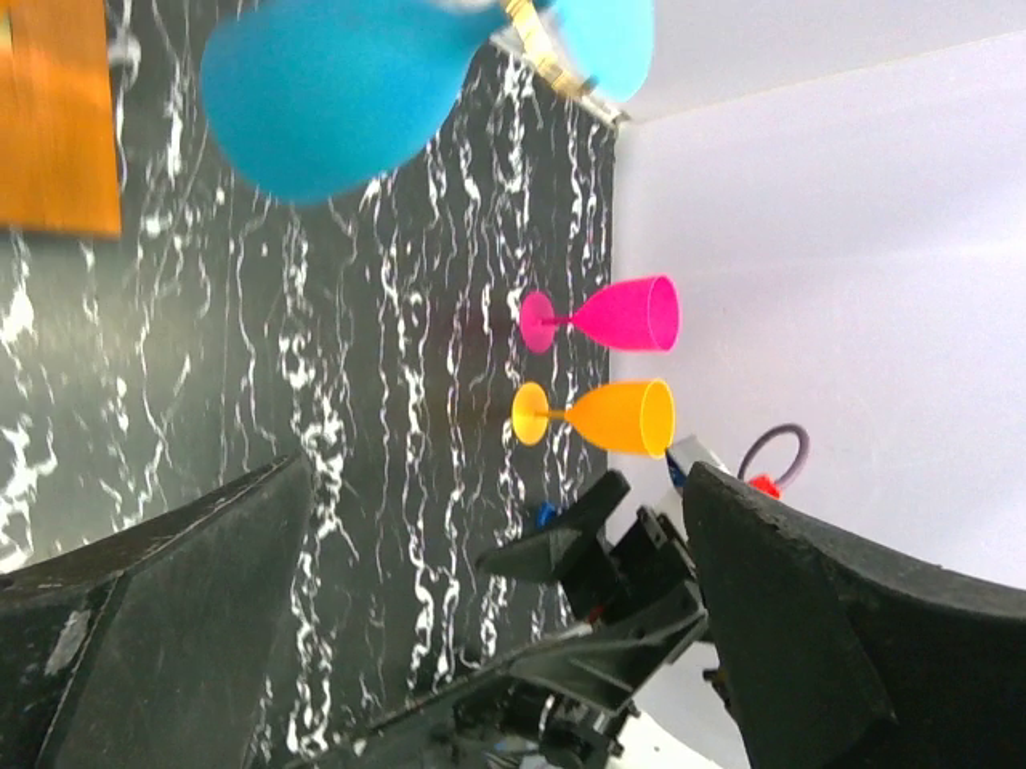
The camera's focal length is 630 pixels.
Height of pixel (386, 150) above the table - 0.244 meters
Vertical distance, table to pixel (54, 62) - 0.020 meters
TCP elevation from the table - 0.346 meters
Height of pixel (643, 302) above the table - 0.156 meters
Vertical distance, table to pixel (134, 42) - 0.000 meters
